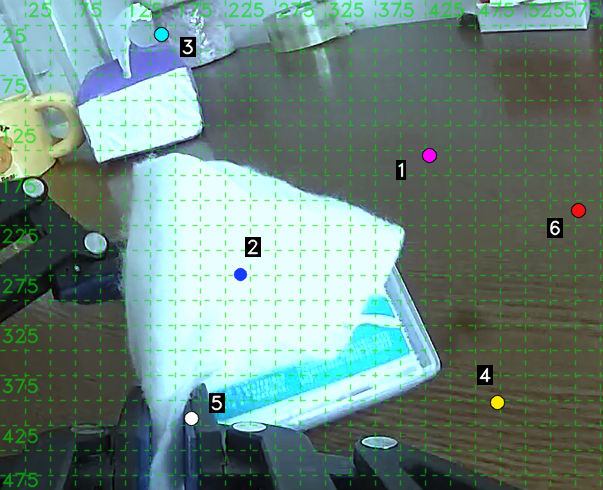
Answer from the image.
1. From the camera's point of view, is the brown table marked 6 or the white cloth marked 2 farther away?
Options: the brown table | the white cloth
the brown table
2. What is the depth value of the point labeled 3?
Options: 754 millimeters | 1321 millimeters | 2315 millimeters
754 millimeters
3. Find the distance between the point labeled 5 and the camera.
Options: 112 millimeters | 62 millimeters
112 millimeters
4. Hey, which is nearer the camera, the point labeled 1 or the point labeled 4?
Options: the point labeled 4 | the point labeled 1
the point labeled 4
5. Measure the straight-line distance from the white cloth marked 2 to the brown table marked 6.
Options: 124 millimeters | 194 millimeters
194 millimeters
